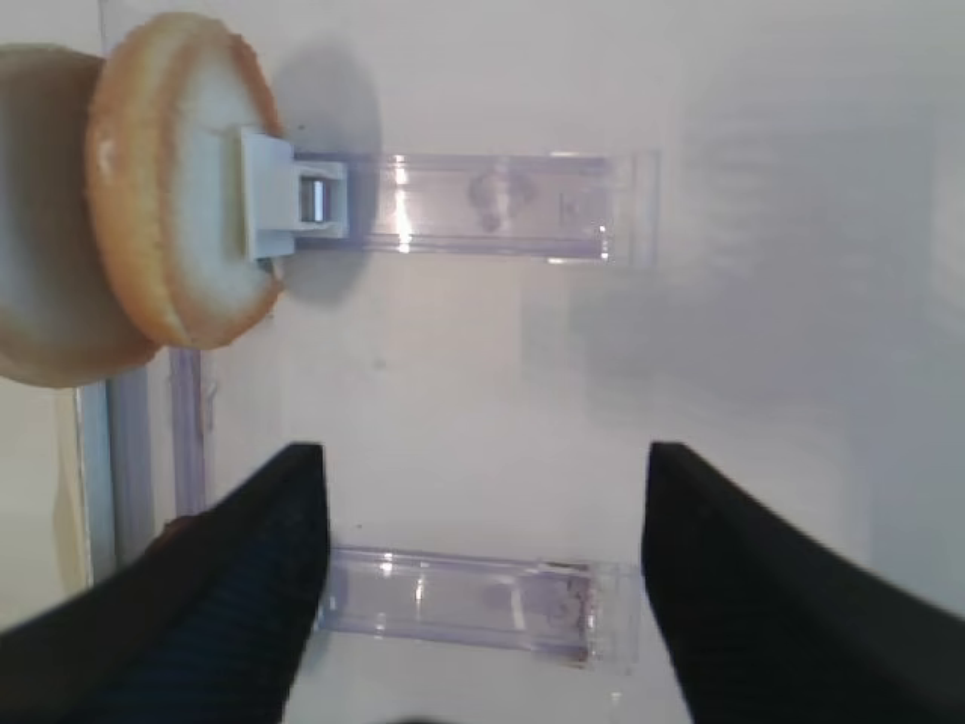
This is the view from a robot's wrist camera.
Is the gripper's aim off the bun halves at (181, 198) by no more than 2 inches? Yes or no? No
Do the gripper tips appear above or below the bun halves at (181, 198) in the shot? Below
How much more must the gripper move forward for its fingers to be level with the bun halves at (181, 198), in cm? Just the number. 8.0
